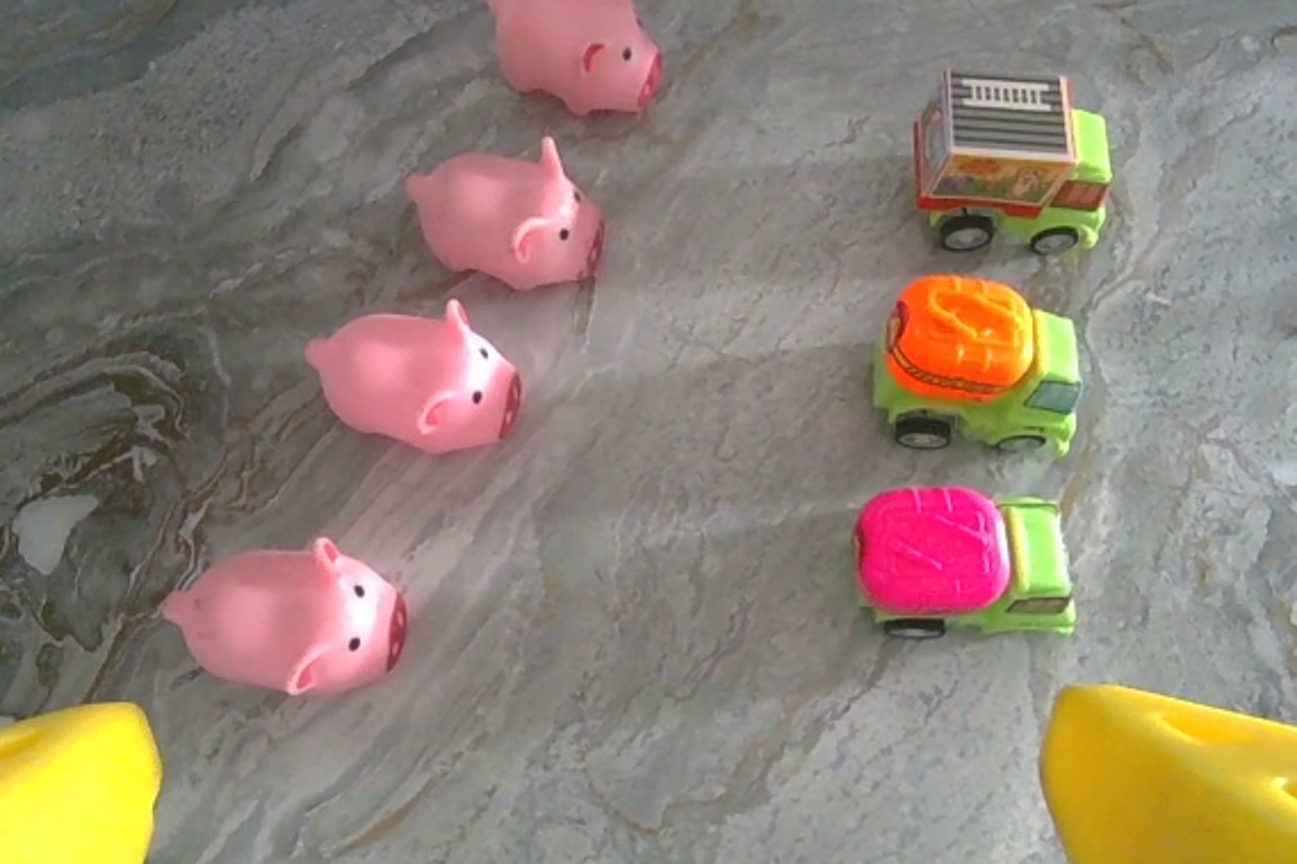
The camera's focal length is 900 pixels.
Operator: If you scatter-plot the objects' pixel coordinates on matplotlib's default y-up axes without inverting them, which of the orange-topped car located at <981, 363> or the pink-topped car located at <965, 557> is plotted lower?
A) the pink-topped car
B) the orange-topped car
Robot: B) the orange-topped car
Operator: Sweeping sideways from the photo's centre, which direction gets you to the pink-topped car located at <965, 557> before you hit the edge, left or right?
A) right
B) left
Robot: A) right
